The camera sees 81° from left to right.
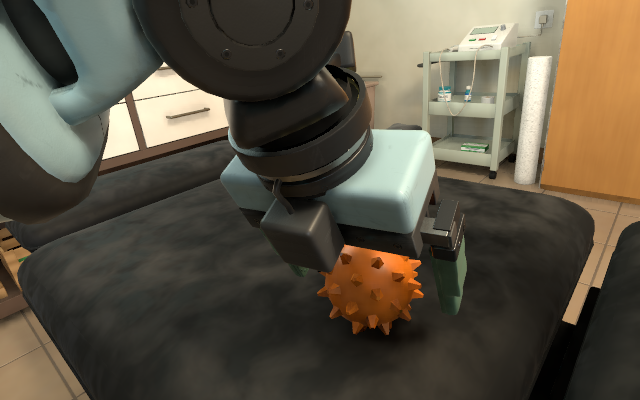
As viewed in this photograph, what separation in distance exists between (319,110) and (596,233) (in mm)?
1705

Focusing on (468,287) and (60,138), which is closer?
(60,138)

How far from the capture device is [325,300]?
1.073 ft

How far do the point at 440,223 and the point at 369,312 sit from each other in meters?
0.097

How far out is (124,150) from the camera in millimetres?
1456

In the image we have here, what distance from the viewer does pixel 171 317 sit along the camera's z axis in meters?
0.326

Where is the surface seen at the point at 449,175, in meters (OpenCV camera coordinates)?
(0.747, -0.141, 2.172)

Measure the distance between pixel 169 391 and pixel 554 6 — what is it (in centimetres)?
238.3

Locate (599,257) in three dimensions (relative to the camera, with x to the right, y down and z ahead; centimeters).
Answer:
(97.9, 20.1, 131.9)

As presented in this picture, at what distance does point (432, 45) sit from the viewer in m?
2.398

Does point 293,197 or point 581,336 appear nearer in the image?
point 293,197

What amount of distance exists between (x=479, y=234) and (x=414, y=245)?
0.256 metres

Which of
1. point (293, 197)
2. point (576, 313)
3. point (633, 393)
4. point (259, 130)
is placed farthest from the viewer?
point (576, 313)

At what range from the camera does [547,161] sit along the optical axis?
71.19 inches

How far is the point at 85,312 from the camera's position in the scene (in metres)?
0.364

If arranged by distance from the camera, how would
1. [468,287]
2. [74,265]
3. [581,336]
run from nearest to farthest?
1. [468,287]
2. [581,336]
3. [74,265]

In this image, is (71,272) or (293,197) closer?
(293,197)

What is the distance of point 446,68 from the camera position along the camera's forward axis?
239.0cm

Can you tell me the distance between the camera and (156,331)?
315 mm

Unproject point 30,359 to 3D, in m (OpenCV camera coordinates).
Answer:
(-0.854, 0.471, 1.111)

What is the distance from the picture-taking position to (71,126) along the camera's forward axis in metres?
0.130

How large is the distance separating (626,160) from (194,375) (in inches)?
76.88

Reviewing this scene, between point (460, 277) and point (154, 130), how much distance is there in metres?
1.542
